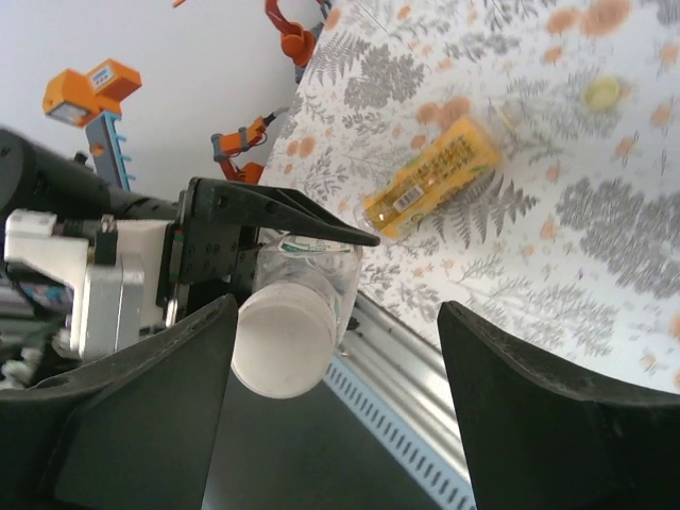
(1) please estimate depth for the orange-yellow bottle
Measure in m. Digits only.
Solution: 0.452
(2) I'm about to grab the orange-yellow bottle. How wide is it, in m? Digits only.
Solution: 0.056
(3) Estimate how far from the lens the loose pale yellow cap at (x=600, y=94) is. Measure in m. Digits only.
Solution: 0.398
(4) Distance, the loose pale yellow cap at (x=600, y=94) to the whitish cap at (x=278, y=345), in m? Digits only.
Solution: 0.410
